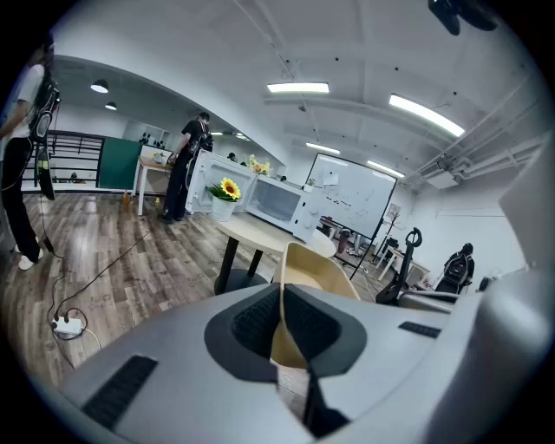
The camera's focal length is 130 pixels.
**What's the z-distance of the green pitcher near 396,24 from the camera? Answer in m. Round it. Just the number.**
no green pitcher visible

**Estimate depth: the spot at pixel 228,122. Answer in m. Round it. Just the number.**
2.75

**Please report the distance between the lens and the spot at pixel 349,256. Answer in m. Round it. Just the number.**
3.24

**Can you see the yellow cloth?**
no

